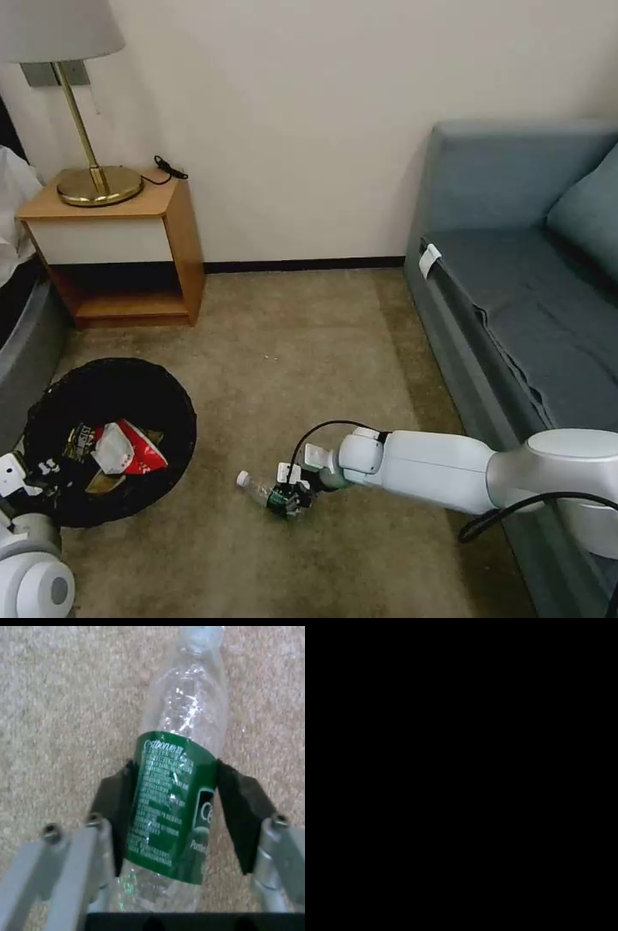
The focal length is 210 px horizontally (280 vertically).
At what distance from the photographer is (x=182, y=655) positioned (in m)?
0.142

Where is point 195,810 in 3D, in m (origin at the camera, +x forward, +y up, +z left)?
(0.118, -0.014, -0.025)

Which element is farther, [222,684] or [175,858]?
[222,684]

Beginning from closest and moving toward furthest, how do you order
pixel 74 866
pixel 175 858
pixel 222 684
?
pixel 74 866
pixel 175 858
pixel 222 684

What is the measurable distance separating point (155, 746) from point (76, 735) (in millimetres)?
74

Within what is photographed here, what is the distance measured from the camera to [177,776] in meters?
0.116

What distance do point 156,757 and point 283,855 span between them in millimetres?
70

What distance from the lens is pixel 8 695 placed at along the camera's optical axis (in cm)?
15.9

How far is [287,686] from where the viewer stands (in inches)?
6.77

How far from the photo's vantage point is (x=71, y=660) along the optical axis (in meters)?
0.165

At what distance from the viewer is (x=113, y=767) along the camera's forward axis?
0.156m

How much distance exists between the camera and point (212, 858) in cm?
15.8

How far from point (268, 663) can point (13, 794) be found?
0.715ft

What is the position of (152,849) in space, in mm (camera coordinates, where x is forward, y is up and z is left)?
(110, -29, 0)

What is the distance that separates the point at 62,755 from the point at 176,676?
9.4 cm

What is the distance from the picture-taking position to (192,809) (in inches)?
4.62

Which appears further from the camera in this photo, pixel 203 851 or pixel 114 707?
pixel 114 707

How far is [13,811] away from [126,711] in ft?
0.326

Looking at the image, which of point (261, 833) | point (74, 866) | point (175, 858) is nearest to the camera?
point (74, 866)

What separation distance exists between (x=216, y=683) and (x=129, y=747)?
0.071 meters

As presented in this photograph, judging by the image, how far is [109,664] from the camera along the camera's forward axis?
0.166 metres

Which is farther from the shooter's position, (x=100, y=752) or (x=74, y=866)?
(x=100, y=752)

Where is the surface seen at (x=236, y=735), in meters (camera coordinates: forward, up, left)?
(0.164, 0.026, -0.067)
